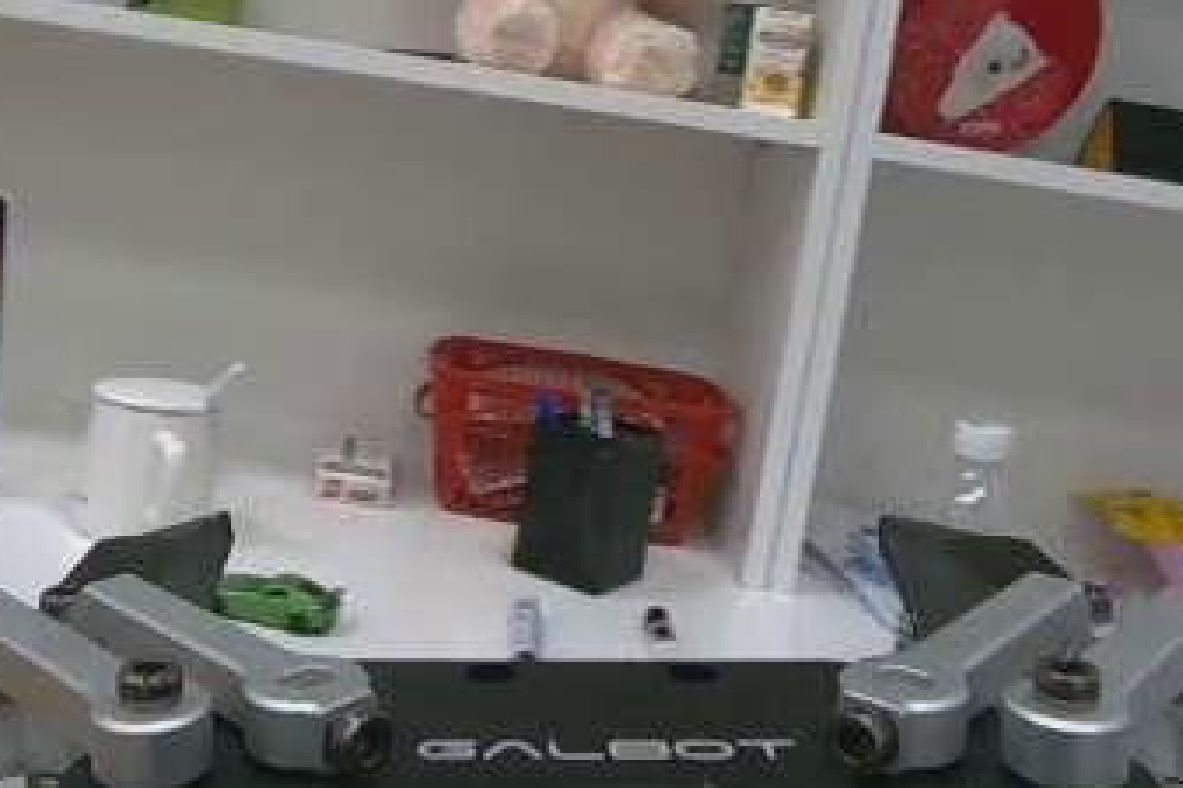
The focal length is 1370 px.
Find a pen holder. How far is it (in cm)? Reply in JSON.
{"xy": [589, 506], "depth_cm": 91.7}
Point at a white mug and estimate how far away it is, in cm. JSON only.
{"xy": [152, 429], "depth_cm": 85.4}
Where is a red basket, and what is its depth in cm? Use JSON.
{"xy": [481, 401], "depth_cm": 103.5}
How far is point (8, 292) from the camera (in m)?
1.20
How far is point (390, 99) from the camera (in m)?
1.11
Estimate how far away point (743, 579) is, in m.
0.99
